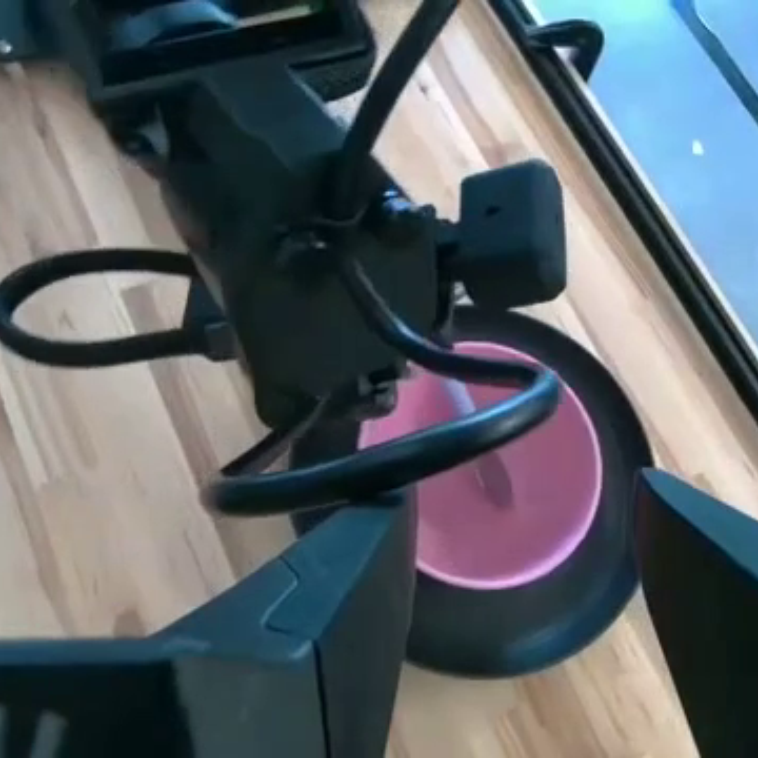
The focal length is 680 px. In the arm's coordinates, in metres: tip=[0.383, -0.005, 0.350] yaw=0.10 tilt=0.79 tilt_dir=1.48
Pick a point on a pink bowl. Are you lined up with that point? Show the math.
Pink bowl: at (491, 546)
Spot straight below the gripper: (377, 635)
Error right in the picture: about 0.070 m
Error up in the picture: about 0.054 m
Picture right, in the arm's axes = (cos(yaw), sin(yaw)) = (cos(0.10), sin(0.10)) = (0.995, 0.100)
Picture up, in the arm's axes = (-sin(yaw), cos(yaw)) = (-0.100, 0.995)
Move = error right * picture right + error up * picture up = 0.070 * (0.995, 0.100) + 0.054 * (-0.100, 0.995) = (0.064, 0.061) m
Target = tip + move = (0.383, -0.005) + (0.064, 0.061) = (0.447, 0.056) m
Length of the move = sqrt(0.064^2 + 0.061^2) = 0.088 m
Lined up (within 0.02 m)? 0.088 >= 0.02, so no
